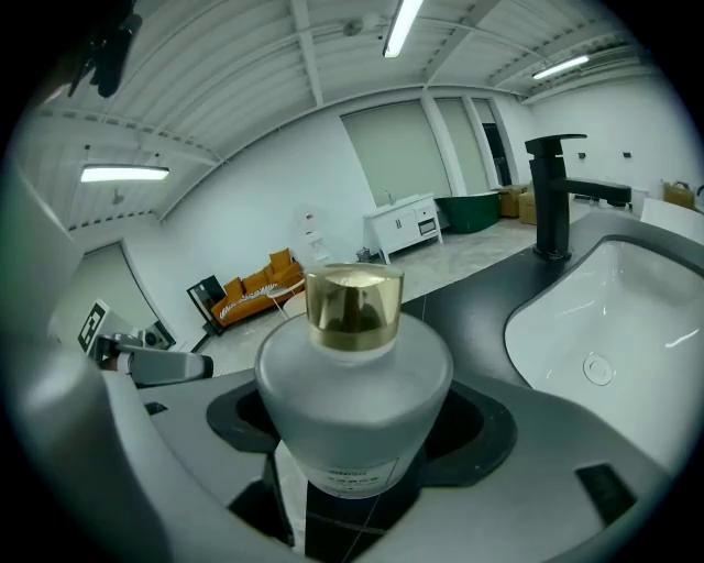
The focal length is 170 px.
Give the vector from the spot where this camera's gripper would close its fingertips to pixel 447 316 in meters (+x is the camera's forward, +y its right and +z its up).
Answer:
(0.108, 0.138, 0.006)

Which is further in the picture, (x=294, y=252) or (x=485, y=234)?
(x=294, y=252)

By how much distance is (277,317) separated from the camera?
236.3 centimetres

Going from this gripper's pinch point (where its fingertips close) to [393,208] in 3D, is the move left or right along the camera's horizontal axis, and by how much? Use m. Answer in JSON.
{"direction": "right", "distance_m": 0.556}

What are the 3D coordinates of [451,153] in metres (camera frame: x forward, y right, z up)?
(2.328, 1.782, 2.377)

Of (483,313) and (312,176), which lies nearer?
(483,313)

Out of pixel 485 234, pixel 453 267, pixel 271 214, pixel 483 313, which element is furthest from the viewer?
pixel 271 214

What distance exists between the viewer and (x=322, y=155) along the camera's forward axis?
2281 mm

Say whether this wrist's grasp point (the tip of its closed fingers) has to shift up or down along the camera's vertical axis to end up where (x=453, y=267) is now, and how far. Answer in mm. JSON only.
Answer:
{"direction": "up", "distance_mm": 225}

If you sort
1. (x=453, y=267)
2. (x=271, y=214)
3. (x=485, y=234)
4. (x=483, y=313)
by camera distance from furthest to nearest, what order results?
1. (x=271, y=214)
2. (x=485, y=234)
3. (x=453, y=267)
4. (x=483, y=313)

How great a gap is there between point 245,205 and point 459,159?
407.0 centimetres

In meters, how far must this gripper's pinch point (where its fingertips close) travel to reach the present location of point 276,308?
2.963

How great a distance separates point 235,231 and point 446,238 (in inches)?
146.21

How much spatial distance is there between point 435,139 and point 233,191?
377.3 cm

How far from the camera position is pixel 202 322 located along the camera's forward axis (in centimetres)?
270.2

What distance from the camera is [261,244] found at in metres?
2.689

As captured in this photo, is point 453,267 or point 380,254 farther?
point 380,254

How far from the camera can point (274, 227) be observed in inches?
102.78

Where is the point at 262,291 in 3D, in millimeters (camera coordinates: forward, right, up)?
(2571, -1542, -155)

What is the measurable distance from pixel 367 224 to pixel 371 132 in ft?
5.401

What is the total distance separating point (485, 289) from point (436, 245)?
258.2cm

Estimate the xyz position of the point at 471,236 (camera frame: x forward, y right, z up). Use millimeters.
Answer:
(2256, 1845, 723)

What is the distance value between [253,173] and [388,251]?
2.618 m

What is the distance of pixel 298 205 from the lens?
253.1 centimetres

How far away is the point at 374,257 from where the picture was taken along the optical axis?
2.991m

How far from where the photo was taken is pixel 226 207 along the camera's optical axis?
2.372m

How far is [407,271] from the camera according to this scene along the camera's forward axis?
209.6 cm
